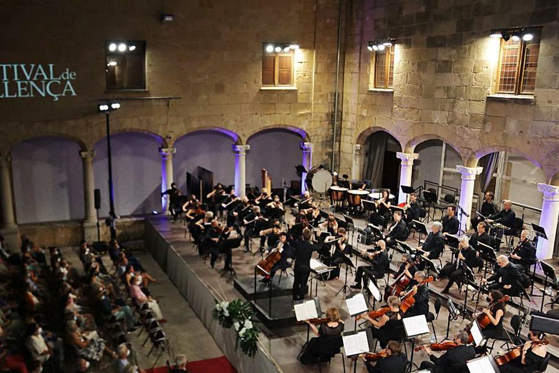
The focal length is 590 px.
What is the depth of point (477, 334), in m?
8.70
